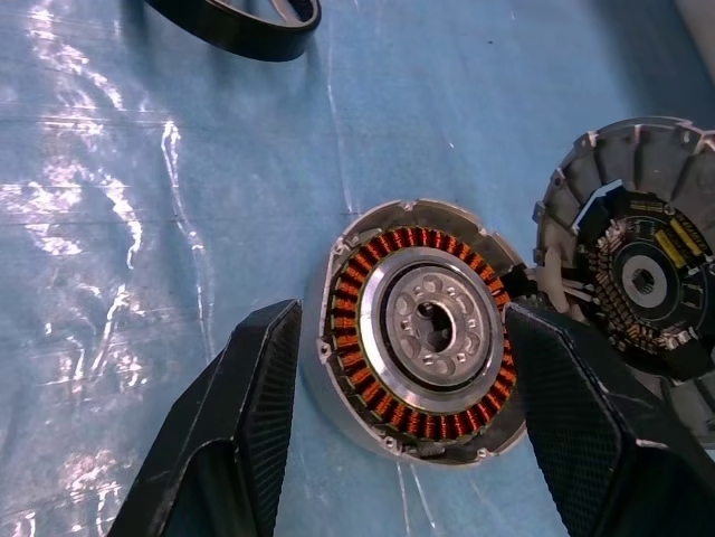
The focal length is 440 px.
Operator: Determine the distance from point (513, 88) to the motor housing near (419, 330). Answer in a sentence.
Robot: Measured point to point, point (513, 88) and the motor housing near (419, 330) are 187 mm apart.
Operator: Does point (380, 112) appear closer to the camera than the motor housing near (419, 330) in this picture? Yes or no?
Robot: No
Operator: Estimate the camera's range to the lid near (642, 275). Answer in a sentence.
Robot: Seen from the camera, the lid near (642, 275) lies at a depth of 135 mm.
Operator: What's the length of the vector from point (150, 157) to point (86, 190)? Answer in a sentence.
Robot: The Euclidean distance from point (150, 157) to point (86, 190) measures 26 mm.
